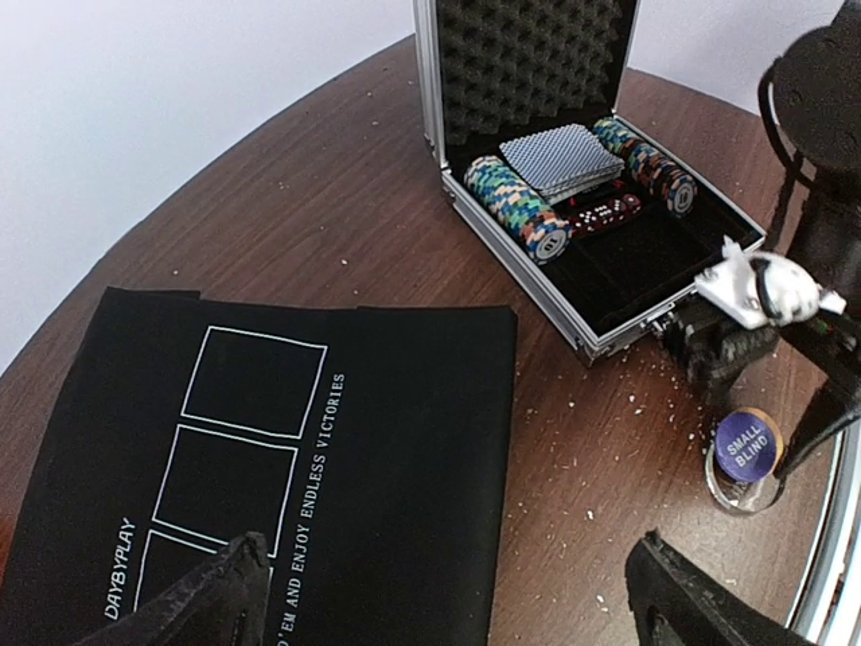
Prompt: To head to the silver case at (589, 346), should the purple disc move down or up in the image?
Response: up

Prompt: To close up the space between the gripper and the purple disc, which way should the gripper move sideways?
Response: right

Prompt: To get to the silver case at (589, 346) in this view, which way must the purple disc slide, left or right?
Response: left

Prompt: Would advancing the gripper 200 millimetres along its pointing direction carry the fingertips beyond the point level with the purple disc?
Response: yes

